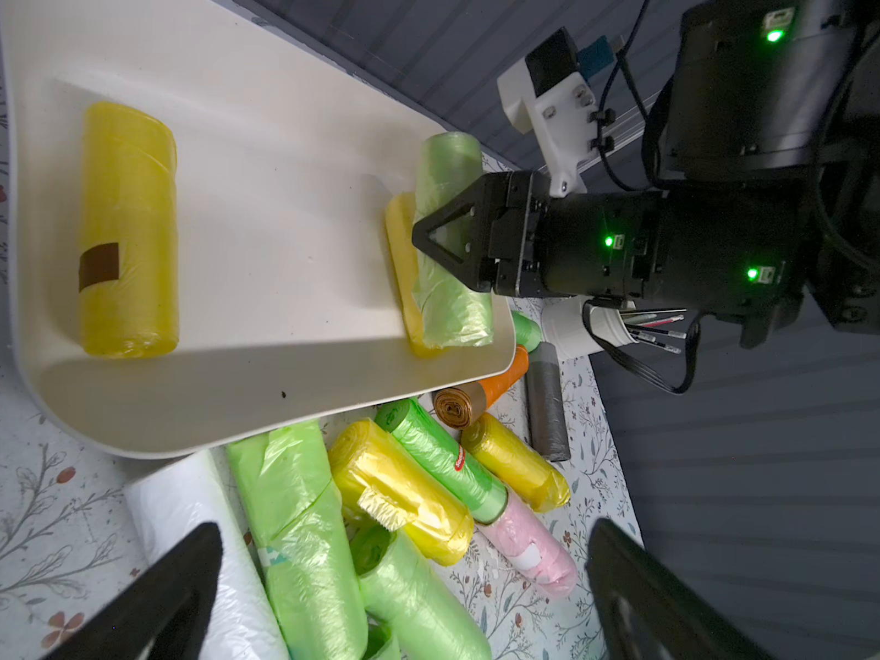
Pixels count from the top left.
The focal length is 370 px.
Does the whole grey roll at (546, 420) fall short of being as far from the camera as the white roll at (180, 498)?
no
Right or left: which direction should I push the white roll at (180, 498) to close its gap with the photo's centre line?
right
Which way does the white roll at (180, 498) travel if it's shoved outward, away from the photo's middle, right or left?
left
